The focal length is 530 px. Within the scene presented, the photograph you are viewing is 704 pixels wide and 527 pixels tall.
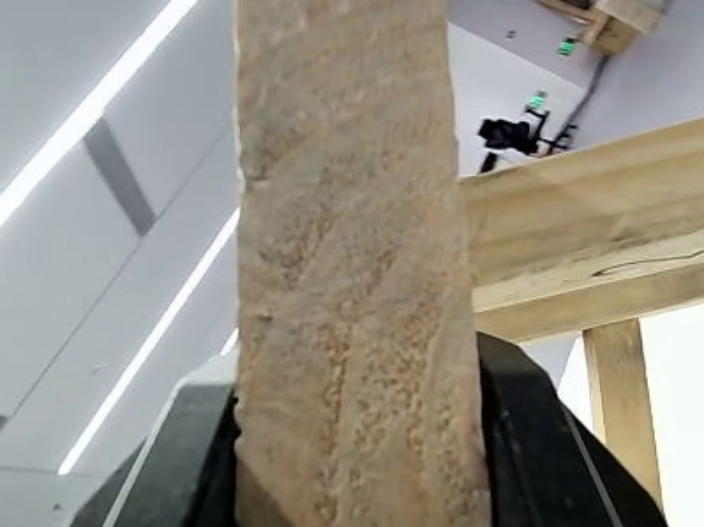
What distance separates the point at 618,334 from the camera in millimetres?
199

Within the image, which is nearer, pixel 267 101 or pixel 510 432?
pixel 510 432

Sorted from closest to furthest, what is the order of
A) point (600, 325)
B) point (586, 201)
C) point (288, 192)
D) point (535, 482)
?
1. point (535, 482)
2. point (288, 192)
3. point (586, 201)
4. point (600, 325)

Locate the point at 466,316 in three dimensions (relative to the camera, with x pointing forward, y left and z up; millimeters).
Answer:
(69, -15, -7)

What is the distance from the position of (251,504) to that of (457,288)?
0.04 metres

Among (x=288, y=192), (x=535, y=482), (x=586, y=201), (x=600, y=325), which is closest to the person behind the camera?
(x=535, y=482)

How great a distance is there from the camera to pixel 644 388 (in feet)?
0.64

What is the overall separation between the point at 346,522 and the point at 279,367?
20 mm

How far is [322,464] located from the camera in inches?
2.41

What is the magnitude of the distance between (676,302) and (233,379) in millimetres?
176

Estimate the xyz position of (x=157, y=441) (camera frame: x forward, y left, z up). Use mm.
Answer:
(59, 22, -20)

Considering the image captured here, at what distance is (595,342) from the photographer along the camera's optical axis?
201 mm

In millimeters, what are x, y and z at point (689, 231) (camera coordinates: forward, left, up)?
(112, -70, 6)

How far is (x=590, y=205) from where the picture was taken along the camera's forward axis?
0.11m

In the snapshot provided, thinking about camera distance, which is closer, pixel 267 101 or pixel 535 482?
pixel 535 482

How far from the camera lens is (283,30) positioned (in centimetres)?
8.6

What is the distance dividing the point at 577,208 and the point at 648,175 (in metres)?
0.02

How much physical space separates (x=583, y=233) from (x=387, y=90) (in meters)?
0.05

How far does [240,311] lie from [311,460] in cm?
2.1

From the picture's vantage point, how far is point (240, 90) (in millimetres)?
82

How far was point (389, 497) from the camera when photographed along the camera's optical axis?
6.1 centimetres

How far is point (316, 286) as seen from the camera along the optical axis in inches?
2.76
